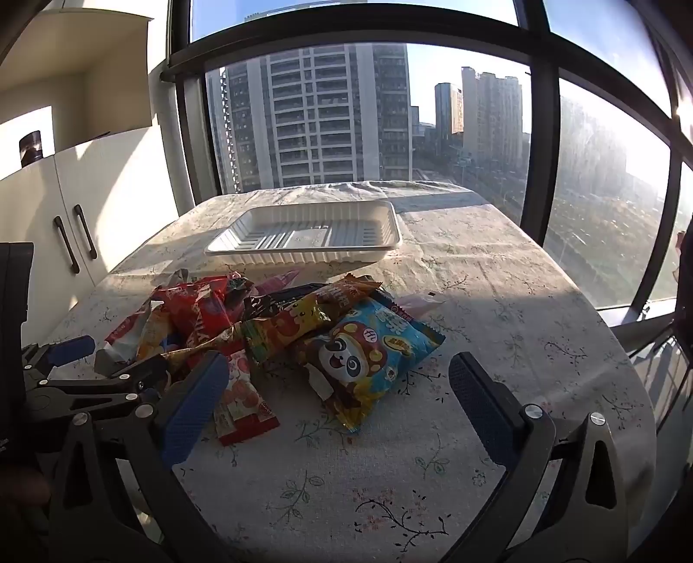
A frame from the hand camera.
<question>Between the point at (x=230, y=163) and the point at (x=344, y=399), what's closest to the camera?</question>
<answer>the point at (x=344, y=399)</answer>
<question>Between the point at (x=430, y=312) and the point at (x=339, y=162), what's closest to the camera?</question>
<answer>the point at (x=430, y=312)</answer>
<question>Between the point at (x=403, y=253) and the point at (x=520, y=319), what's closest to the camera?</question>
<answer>the point at (x=520, y=319)</answer>
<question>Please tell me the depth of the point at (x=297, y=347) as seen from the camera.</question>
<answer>approximately 19.5cm</answer>
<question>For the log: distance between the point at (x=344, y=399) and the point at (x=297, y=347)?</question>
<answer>approximately 5.3cm</answer>
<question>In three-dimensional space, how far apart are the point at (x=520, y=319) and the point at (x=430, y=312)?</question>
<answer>approximately 10.3cm</answer>
